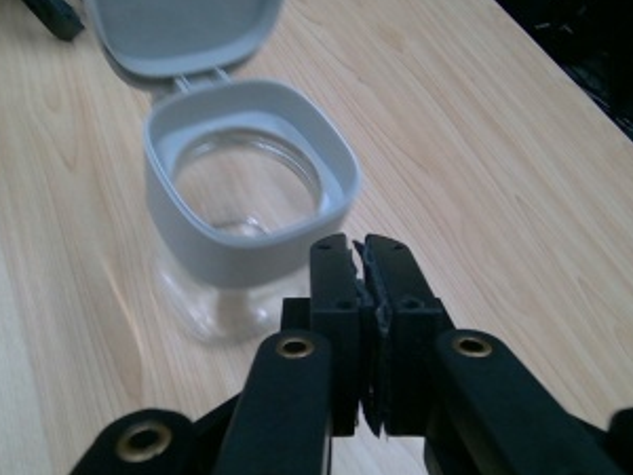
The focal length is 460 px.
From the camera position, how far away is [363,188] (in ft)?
1.06

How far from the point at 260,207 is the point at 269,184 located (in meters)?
0.02

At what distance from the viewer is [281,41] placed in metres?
0.39

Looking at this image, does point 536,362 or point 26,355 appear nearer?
point 26,355

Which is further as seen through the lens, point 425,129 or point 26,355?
point 425,129

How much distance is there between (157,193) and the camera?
0.16 metres

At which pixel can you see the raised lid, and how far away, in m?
(178, 24), 0.182 m

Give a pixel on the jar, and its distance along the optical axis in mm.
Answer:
(241,218), 284 mm

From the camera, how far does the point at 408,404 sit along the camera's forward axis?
0.254 feet

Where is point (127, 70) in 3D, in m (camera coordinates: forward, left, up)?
(0.180, 0.074, 0.065)

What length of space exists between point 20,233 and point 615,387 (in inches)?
14.24

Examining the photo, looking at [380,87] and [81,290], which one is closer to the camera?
[81,290]

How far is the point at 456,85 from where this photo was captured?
1.372ft

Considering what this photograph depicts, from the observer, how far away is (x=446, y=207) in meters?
0.33

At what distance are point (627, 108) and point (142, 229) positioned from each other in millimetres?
1857

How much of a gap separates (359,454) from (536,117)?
1.140 ft

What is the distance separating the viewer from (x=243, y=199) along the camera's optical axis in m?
0.29

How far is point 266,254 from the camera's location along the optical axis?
0.16m

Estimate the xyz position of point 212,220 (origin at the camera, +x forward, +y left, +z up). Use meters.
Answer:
(0.278, 0.063, 0.010)
